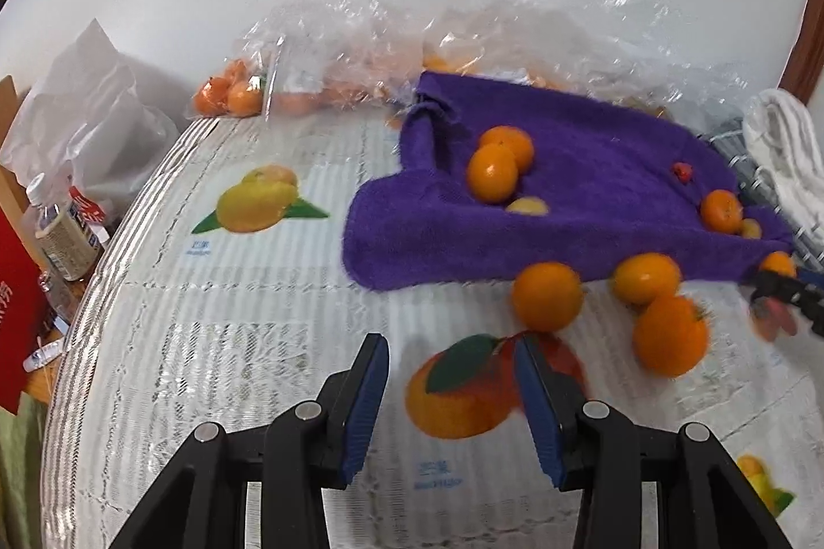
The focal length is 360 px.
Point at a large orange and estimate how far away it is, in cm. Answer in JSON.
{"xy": [492, 167], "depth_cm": 20.4}
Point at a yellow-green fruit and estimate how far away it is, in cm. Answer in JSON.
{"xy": [250, 206], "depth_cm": 19.3}
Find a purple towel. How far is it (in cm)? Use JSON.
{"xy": [416, 226], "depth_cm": 15.7}
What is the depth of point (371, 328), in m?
0.152
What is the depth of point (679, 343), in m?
0.135
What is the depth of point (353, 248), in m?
0.161
